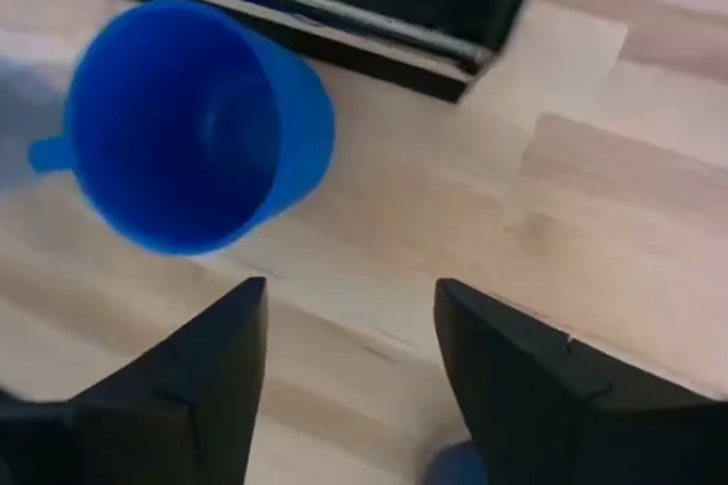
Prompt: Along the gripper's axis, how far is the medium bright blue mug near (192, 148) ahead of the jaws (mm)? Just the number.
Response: 146

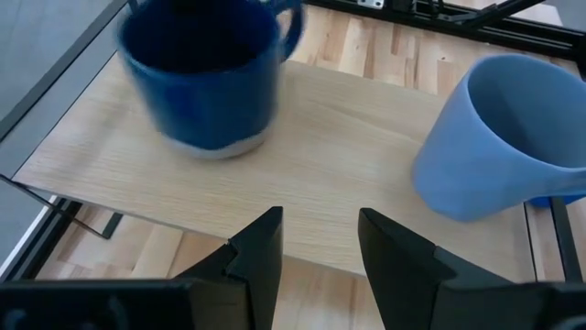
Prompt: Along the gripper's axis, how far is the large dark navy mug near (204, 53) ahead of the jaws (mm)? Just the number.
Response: 169

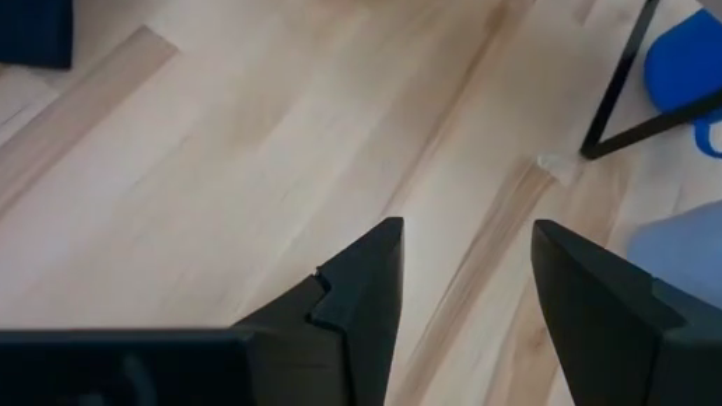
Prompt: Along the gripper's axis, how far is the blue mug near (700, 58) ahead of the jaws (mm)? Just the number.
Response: 211

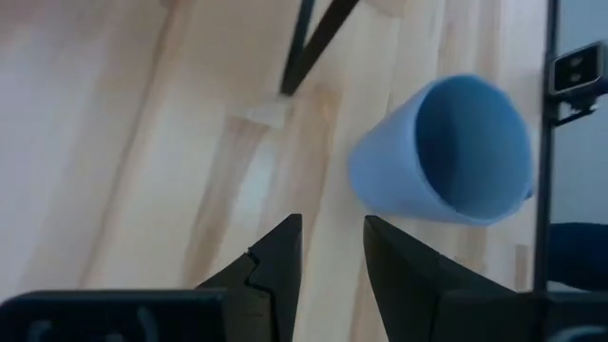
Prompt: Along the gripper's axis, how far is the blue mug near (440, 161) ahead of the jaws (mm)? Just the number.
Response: 133

